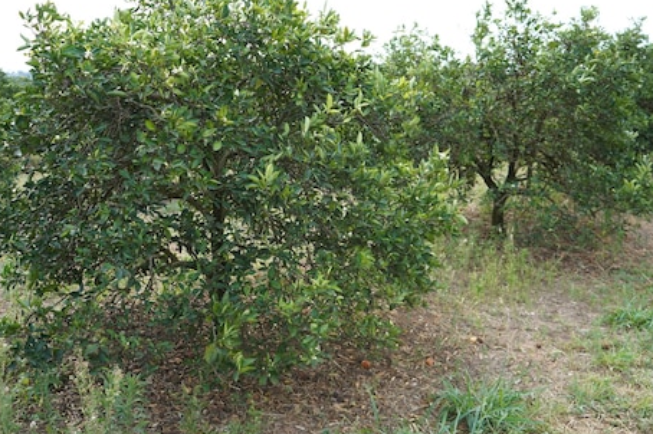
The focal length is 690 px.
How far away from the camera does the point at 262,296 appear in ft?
10.2

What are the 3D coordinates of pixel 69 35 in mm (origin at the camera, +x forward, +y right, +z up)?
(3055, -1127, 800)

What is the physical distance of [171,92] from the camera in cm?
309

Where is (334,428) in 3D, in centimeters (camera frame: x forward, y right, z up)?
(333, 4, -100)

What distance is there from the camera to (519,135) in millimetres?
6503

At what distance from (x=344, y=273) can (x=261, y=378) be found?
0.66m

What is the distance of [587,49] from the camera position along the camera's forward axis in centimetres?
621

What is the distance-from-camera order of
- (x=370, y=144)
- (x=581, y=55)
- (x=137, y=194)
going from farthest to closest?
(x=581, y=55) → (x=370, y=144) → (x=137, y=194)

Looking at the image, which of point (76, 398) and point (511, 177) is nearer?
point (76, 398)

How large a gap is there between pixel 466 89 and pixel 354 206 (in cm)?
370

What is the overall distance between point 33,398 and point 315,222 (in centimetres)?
160

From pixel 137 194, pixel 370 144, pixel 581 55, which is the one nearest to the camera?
pixel 137 194

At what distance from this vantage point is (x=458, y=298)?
5.22m

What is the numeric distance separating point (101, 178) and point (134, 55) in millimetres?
553

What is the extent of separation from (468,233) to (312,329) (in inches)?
174

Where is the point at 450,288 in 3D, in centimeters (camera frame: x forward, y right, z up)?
(547, 98, -56)

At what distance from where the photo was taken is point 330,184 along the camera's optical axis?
10.6ft

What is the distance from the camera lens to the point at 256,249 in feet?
10.7

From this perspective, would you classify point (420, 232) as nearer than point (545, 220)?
Yes

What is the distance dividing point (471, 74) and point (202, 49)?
3947mm

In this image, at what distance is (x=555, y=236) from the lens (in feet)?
22.0

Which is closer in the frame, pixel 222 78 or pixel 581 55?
pixel 222 78

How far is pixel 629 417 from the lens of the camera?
349 centimetres
